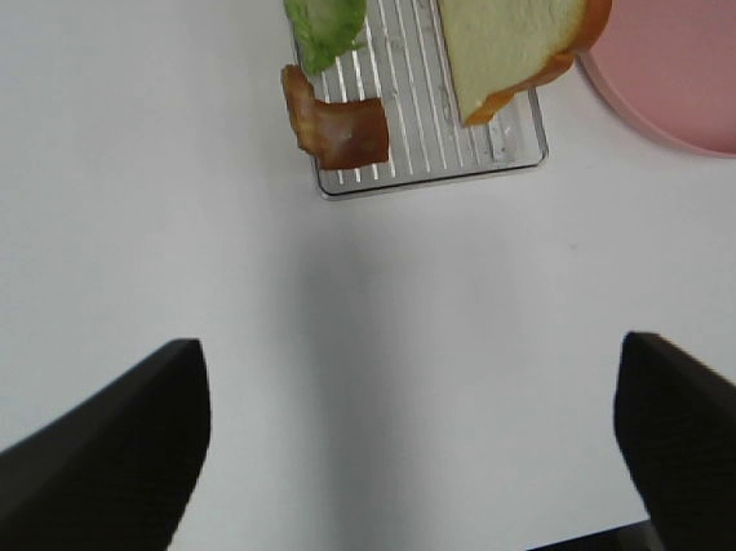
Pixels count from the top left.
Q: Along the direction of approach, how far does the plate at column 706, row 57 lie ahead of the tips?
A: 344mm
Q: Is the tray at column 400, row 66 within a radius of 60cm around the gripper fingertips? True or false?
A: true
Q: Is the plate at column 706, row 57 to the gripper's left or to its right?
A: right
